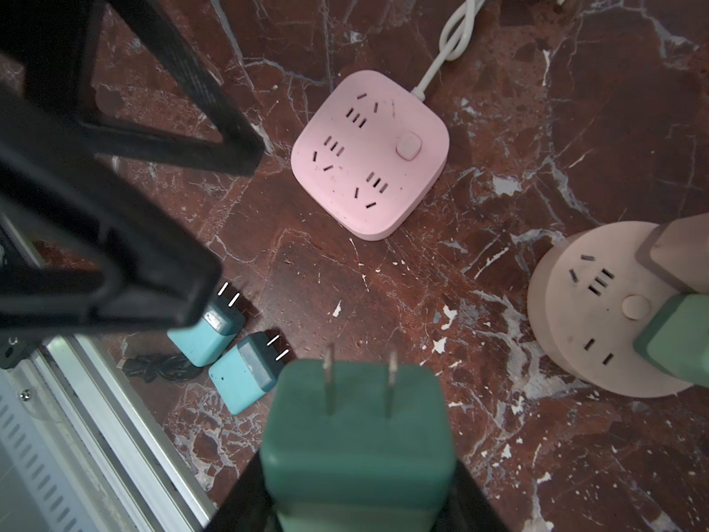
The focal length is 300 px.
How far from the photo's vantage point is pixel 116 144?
4.27 inches

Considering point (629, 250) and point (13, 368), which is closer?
point (629, 250)

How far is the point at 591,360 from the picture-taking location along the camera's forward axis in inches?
7.35

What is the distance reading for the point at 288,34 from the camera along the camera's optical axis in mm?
270

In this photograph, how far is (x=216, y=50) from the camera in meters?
0.281

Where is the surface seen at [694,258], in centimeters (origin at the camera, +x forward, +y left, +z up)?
(15.3, -17.2, 0.4)

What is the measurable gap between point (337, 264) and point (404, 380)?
177 mm

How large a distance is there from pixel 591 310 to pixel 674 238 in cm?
5.3

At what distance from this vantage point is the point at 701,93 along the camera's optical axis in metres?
0.215

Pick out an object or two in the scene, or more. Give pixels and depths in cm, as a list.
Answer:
- dark green two-prong plug (358, 438): 6.2 cm
- round beige socket (590, 313): 18.9 cm
- pink square power strip (369, 154): 21.8 cm

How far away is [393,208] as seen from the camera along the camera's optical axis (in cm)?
21.2

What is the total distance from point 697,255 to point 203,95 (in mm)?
233

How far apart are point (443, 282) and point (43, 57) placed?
229 millimetres

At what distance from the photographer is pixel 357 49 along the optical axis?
0.258 meters

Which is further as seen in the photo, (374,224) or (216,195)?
(216,195)

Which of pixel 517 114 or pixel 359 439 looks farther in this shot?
pixel 517 114

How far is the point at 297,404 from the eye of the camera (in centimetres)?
6.7

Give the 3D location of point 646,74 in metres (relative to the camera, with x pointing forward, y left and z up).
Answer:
(0.222, -0.213, 0.131)
